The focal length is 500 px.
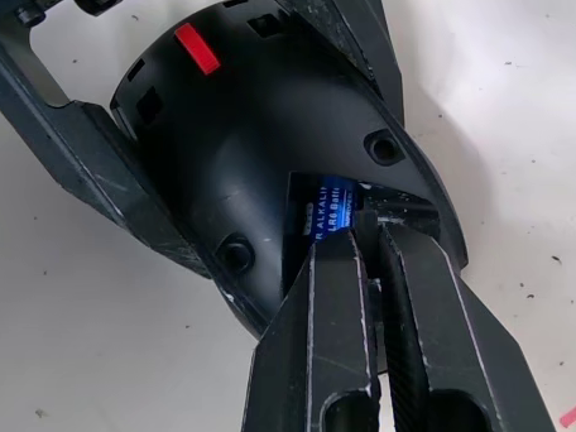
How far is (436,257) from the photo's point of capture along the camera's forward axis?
7.8 centimetres

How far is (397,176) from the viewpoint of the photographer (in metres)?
0.12

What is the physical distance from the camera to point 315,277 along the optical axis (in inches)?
2.94

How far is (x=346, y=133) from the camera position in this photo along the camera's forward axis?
4.69 inches

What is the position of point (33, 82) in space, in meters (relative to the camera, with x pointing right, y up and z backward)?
(-0.057, 0.030, -0.113)

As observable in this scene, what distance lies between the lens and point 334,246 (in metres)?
0.09

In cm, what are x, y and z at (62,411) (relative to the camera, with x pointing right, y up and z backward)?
(-6.7, -5.8, -15.1)

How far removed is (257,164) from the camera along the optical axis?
11.9cm

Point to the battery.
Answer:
[325, 210]

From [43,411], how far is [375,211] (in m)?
0.12

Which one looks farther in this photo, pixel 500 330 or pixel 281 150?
pixel 281 150

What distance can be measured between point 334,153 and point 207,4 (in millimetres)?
88

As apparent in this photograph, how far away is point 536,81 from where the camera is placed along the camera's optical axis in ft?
0.49

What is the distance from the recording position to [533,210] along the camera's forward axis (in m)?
0.14

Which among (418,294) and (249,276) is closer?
(418,294)

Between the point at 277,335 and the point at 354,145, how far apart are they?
0.06 metres
